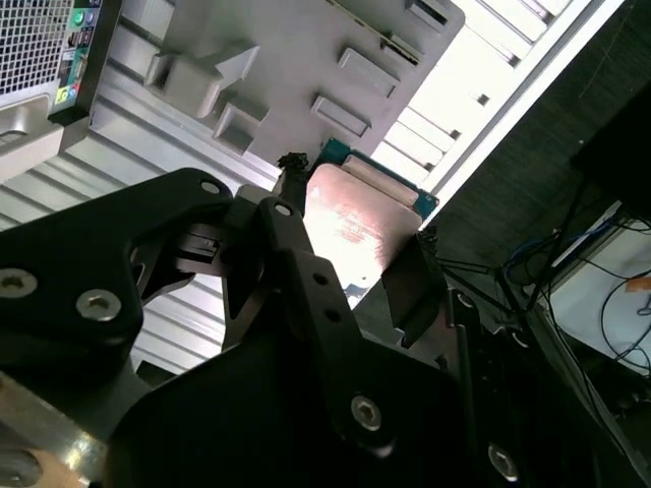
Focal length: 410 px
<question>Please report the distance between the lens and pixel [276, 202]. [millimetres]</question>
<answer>112</answer>
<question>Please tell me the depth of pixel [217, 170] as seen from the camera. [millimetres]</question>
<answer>432</answer>
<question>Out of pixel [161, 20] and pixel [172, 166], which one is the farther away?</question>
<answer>pixel [172, 166]</answer>
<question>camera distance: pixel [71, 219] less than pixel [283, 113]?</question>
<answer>yes</answer>
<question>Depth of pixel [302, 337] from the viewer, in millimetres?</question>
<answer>74</answer>
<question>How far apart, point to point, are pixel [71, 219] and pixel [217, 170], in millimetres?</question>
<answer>370</answer>
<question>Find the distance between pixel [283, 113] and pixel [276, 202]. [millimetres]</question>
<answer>299</answer>
